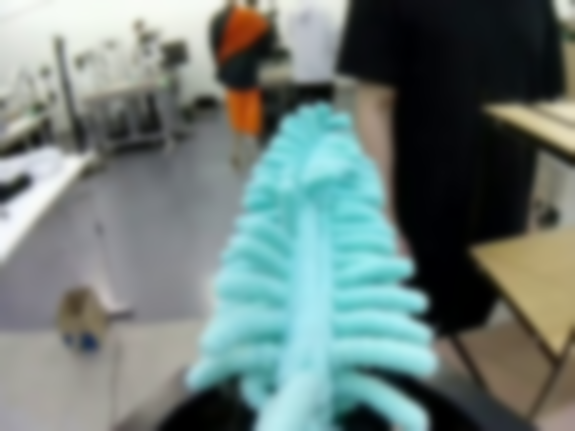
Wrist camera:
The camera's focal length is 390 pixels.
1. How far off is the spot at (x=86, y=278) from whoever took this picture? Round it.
About 8 ft
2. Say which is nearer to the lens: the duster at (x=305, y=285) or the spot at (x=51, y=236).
The duster at (x=305, y=285)
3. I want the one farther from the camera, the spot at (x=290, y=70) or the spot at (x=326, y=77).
The spot at (x=290, y=70)
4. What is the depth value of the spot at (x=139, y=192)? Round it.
About 11 ft
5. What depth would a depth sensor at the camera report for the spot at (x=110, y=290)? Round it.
About 7 ft
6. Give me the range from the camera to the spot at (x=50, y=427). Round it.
About 4 ft
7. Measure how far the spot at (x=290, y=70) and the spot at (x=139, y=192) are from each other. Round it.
About 7 ft
